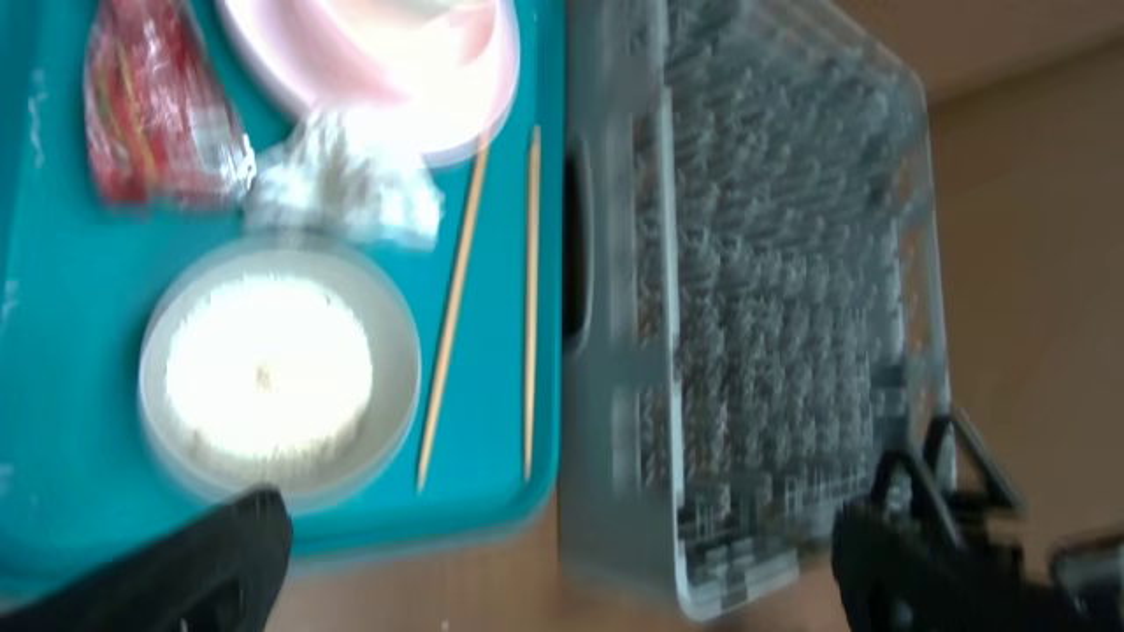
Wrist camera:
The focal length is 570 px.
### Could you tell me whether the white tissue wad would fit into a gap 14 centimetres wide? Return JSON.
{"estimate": true}

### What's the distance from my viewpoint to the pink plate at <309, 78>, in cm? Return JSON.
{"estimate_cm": 30.3}

